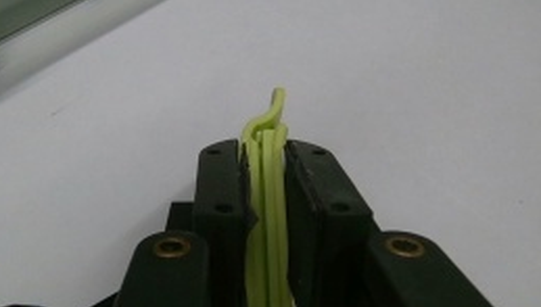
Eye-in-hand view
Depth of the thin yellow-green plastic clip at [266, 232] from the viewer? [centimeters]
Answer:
Roughly 9.3 cm from the viewpoint.
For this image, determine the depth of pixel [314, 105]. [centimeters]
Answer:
About 15.1 cm.
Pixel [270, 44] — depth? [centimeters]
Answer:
Estimated at 16.5 cm.
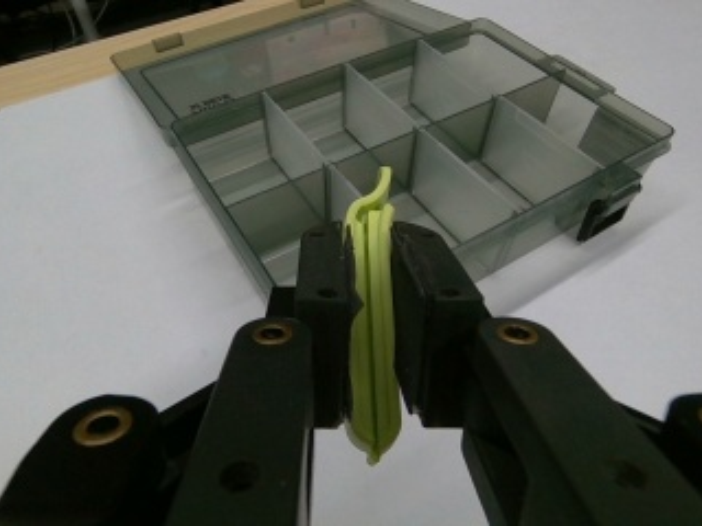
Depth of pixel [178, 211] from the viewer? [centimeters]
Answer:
Roughly 23.9 cm from the viewpoint.
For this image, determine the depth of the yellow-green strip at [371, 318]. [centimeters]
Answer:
About 9.5 cm.
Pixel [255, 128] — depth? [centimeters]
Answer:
Estimated at 24.6 cm.
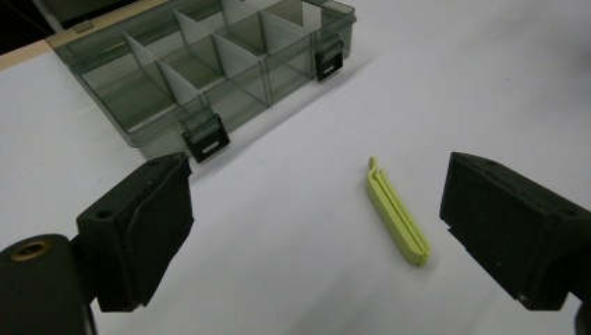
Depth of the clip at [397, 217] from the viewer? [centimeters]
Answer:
Roughly 15.6 cm from the viewpoint.
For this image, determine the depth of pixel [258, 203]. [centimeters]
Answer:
About 18.2 cm.
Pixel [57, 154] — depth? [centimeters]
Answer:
Estimated at 22.4 cm.
